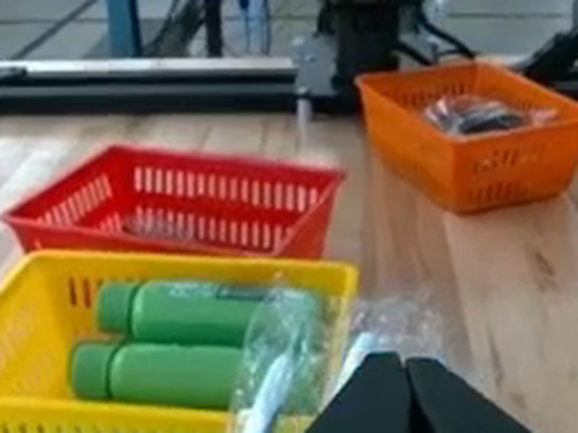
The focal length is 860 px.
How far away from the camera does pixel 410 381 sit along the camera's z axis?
0.094 metres

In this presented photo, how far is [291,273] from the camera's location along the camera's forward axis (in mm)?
426

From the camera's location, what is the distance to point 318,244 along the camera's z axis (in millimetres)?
533

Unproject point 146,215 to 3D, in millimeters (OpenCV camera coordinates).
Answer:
(-100, 0, 613)

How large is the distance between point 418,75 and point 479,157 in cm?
16.7

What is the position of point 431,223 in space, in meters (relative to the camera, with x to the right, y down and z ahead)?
(0.107, 0.006, 0.637)

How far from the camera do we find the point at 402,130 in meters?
0.681

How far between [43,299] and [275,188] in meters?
0.177

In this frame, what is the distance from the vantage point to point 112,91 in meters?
0.942

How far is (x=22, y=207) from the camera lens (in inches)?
20.91

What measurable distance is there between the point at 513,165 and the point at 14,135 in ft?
1.672

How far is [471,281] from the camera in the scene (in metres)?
0.550

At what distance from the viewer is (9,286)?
432 mm

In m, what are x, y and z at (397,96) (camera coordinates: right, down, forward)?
(0.096, -0.105, 0.757)

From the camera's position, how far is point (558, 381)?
44.4 cm

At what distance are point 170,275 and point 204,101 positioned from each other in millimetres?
501

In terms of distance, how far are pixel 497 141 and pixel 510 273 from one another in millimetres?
111

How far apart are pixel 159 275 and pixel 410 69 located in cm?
43.3
